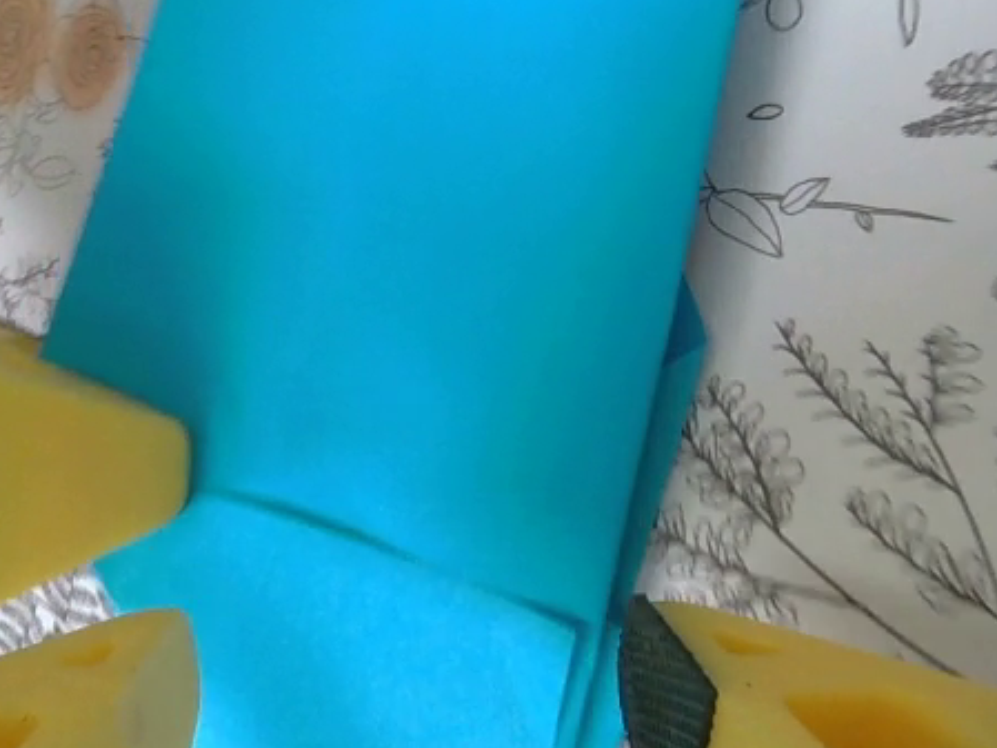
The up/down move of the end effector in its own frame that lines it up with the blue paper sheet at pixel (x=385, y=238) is 1.0 inches up.
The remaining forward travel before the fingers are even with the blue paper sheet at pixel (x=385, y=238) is 2.2 inches.
